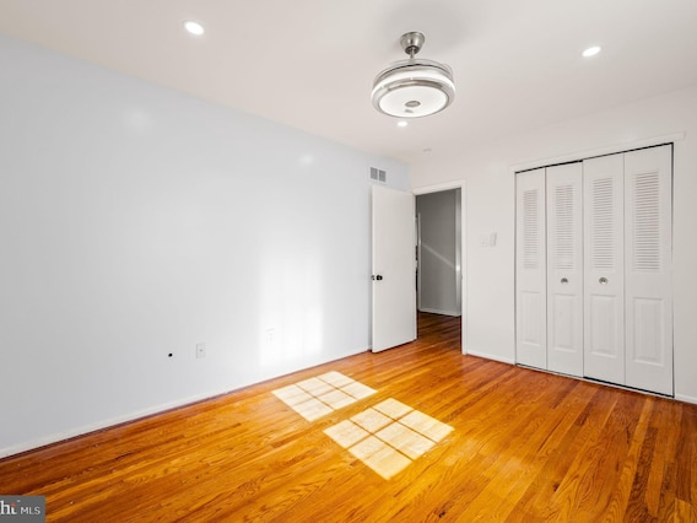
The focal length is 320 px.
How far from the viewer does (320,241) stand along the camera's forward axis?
3662 mm

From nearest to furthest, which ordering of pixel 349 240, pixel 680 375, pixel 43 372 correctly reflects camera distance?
pixel 43 372
pixel 680 375
pixel 349 240

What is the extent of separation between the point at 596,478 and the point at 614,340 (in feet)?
5.58

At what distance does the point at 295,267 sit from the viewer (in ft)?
11.3

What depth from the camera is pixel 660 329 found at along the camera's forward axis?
107 inches

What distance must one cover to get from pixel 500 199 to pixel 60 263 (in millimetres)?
4031

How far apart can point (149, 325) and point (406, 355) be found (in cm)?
279

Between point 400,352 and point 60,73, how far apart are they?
4.05m

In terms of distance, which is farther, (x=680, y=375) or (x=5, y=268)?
(x=680, y=375)

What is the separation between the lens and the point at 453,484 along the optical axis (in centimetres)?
173

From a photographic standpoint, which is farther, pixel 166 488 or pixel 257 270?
pixel 257 270

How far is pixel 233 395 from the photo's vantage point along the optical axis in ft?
9.42

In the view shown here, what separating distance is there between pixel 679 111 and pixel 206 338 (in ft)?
14.5

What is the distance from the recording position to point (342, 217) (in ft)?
12.7

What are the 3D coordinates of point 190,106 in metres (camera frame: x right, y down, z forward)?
(-1.34, -1.32, 2.73)

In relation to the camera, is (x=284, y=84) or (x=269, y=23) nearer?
(x=269, y=23)

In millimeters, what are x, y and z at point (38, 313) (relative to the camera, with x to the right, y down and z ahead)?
(-2012, 339, 2105)

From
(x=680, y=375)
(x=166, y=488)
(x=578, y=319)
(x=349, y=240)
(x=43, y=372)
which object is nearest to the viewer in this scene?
(x=166, y=488)

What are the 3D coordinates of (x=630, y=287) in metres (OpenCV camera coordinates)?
(2.56, 0.24, 2.85)

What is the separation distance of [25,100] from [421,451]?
11.1ft

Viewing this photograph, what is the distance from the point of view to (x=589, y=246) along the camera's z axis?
3058 millimetres

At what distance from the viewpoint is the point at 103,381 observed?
2329 mm

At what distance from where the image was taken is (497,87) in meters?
2.57
